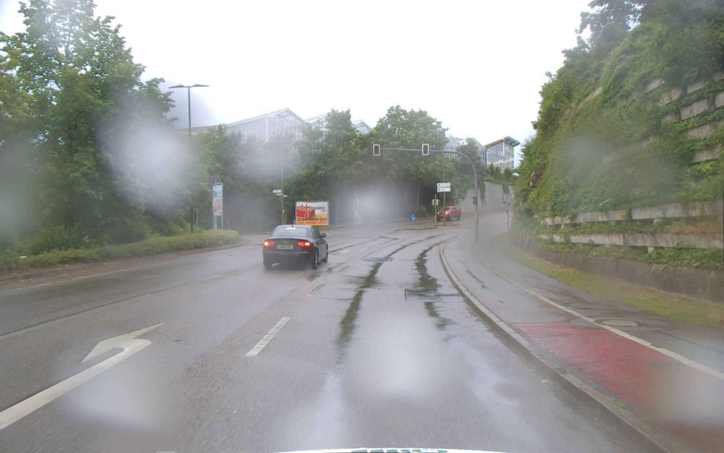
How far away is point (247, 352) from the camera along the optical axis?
283 inches

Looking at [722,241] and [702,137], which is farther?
[702,137]

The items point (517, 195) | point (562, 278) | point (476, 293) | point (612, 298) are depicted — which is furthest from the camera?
point (517, 195)

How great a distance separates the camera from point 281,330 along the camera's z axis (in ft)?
28.5

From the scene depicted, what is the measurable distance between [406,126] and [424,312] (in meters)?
69.7

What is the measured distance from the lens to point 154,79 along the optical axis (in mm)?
24314

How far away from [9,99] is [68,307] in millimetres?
5638

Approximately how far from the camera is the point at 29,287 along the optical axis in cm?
1394

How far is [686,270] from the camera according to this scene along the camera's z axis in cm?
1143

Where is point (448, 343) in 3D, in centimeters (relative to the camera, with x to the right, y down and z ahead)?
(106, 153, 806)

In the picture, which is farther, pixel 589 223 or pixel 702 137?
pixel 589 223

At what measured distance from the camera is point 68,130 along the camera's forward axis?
22524 millimetres

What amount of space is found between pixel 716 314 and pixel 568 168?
13.4 meters

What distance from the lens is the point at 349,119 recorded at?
6960cm

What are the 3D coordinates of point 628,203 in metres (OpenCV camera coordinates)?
(6.33, -0.45, 14.79)

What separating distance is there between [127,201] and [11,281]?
693 centimetres

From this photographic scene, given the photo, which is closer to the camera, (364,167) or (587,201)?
(587,201)

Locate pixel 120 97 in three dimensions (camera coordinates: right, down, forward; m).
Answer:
(-8.77, -4.22, 21.60)

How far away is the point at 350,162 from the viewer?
233 ft

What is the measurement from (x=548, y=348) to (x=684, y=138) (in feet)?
29.3

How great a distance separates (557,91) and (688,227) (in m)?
24.0

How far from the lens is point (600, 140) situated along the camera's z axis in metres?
18.4

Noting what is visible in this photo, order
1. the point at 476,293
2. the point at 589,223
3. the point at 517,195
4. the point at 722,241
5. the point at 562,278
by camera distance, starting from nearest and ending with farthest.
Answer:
the point at 722,241 < the point at 476,293 < the point at 562,278 < the point at 589,223 < the point at 517,195
